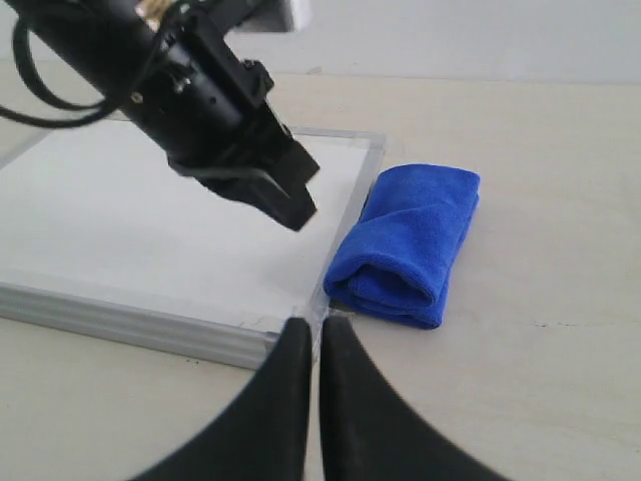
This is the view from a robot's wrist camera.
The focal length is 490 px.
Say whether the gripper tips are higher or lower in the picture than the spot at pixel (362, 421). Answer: higher
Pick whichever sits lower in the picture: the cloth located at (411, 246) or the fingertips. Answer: the fingertips
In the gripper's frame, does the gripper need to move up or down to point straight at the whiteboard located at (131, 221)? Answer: down
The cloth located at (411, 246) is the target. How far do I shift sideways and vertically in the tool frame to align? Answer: right: 5.3 centimetres, down: 3.8 centimetres
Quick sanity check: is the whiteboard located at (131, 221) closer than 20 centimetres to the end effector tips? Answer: no
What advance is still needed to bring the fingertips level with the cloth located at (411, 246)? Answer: around 15.1 centimetres
